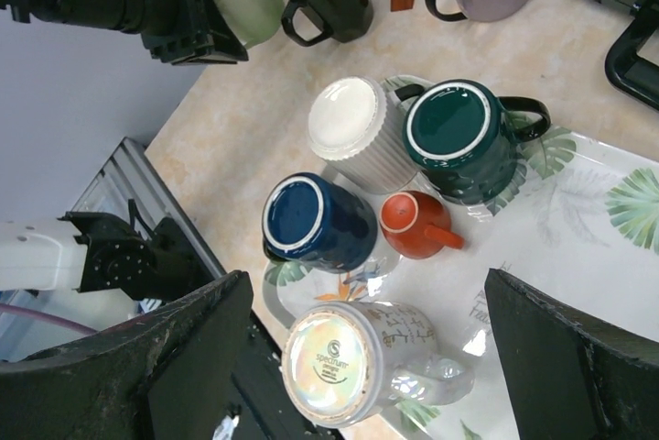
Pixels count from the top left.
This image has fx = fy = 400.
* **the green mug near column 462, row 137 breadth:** 10.8 cm.
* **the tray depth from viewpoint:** 33.3 cm.
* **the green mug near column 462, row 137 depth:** 30.9 cm.
